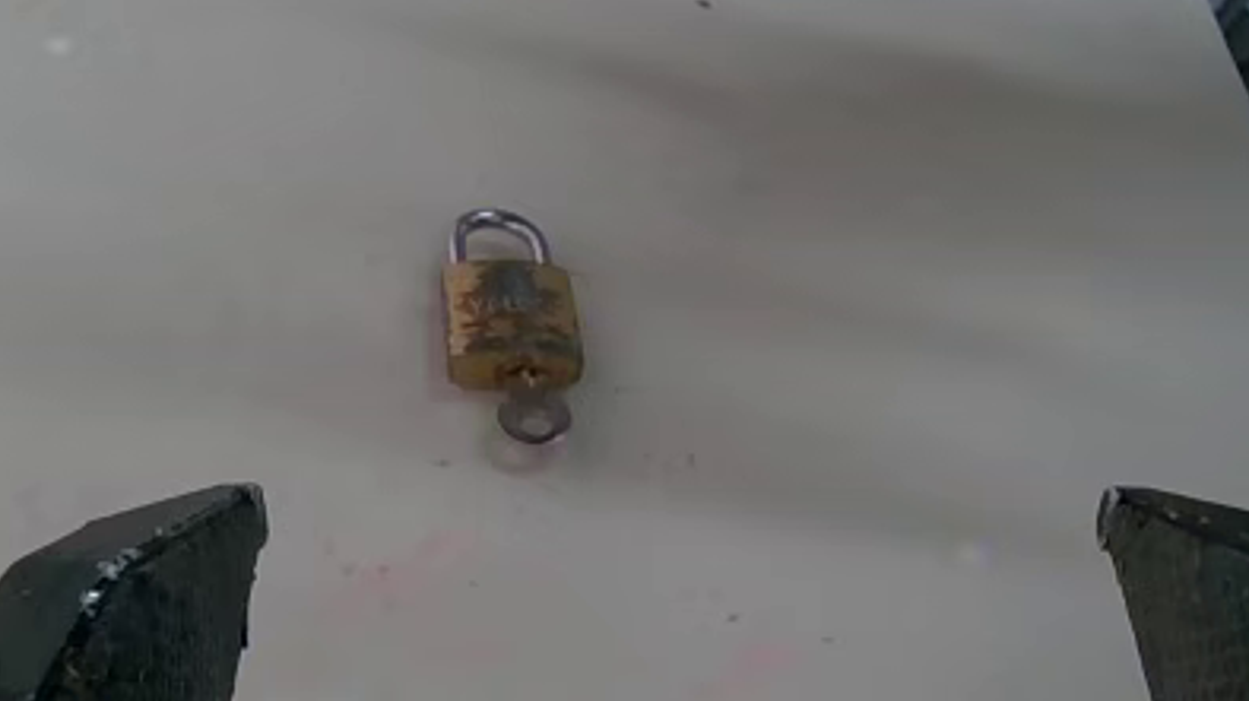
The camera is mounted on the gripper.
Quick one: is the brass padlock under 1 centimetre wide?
No
